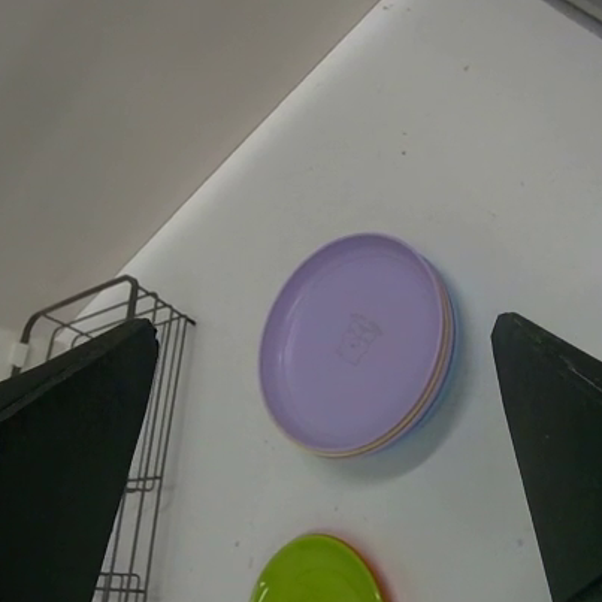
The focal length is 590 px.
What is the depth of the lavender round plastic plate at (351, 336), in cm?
53.5
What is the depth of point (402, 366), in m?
0.516
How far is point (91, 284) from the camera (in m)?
0.911
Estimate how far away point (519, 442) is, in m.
0.130
